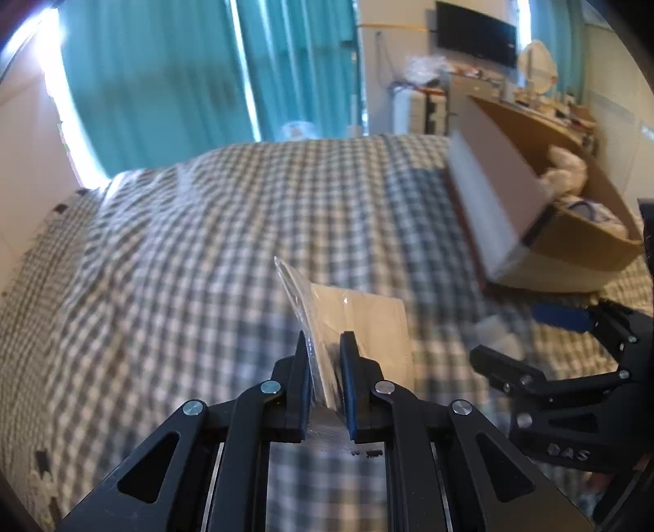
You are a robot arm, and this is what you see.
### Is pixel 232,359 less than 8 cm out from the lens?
no

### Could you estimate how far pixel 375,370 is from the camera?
Around 8.4 cm.

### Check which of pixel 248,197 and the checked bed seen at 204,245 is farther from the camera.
Pixel 248,197 is deeper.

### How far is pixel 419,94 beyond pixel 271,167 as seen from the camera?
83.6 cm, approximately.

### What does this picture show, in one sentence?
A wrist-camera view of a black gripper at a plastic packet above a checked bed, with an open cardboard box off to the right.

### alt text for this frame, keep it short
Gripper with plastic packet over checked bed

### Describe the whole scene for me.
A black gripper reaches over a bed with a checked cover, with a clear plastic packet holding something pale between its jaws. An open cardboard box with some items inside sits on the right, and another black gripper-like arm is near the right edge. Behind the bed are teal curtains, a wall-mounted TV and some cluttered furniture.

